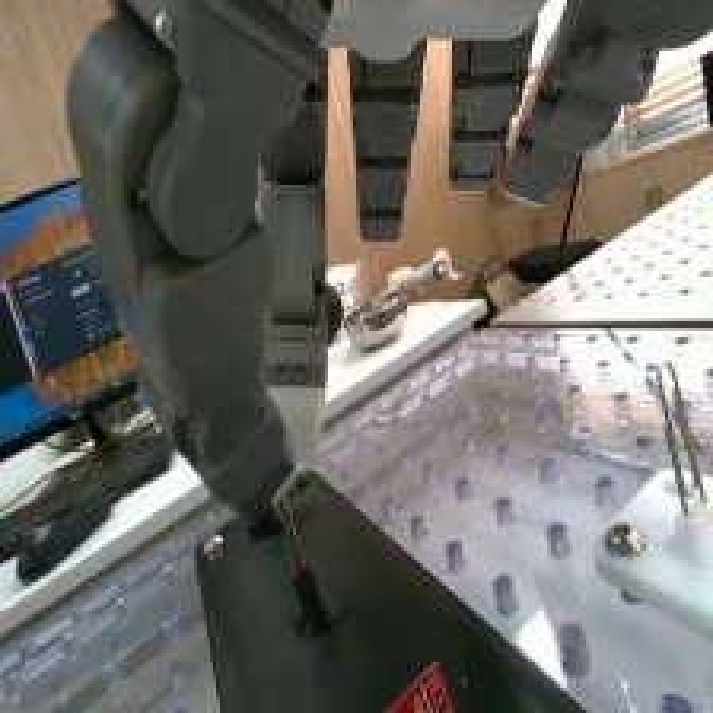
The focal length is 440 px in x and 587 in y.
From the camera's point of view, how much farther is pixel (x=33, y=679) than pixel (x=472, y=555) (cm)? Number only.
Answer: 4.9
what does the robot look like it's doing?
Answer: handling a thin pin-like piece at the black plate
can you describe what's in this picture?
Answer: a dark grey robot hand is reaching down to a black plate on a clear surface with rows of holes, with a monitor and a white shelf in the background.
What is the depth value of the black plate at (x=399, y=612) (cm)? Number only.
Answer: 13.3
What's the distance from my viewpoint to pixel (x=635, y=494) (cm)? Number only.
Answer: 14.5
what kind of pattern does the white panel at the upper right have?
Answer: it has rows of small dark holes, like a pegboard.
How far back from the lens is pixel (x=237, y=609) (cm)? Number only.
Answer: 16.7
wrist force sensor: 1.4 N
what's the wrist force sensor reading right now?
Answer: 1.4 N
